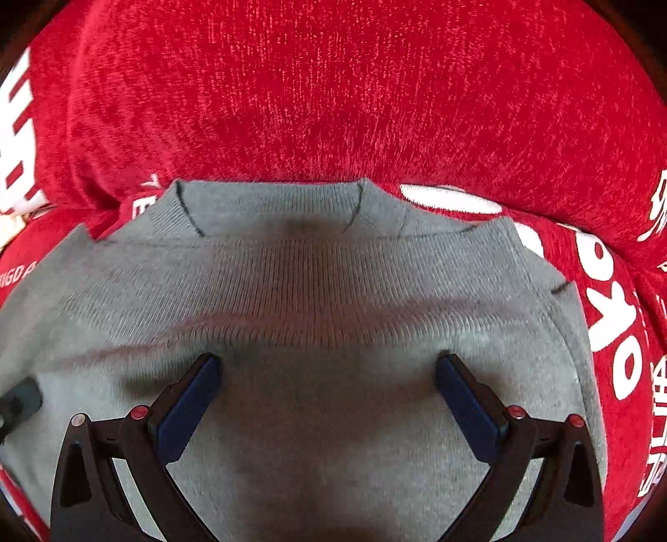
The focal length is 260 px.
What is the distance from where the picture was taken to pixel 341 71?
9.1 cm

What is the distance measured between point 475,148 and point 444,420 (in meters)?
0.15

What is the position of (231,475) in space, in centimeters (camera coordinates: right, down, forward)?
(-4.5, 8.9, 8.9)

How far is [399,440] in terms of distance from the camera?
0.313 feet

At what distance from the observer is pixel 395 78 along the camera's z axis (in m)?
0.09

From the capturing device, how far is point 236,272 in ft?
0.44

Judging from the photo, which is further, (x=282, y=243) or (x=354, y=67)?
(x=282, y=243)

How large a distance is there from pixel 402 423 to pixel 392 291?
0.211 feet

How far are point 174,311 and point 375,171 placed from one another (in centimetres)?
14.4

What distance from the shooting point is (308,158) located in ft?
0.47

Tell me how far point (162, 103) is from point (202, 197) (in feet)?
0.24

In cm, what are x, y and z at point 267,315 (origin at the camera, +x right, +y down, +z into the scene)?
(-2.9, 1.5, 12.1)

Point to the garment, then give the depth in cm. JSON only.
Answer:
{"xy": [325, 283], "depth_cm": 13.1}

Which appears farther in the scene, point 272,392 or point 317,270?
point 317,270

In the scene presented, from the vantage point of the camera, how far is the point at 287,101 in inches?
4.24

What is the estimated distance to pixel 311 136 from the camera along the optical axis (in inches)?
5.03

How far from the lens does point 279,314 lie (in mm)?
121
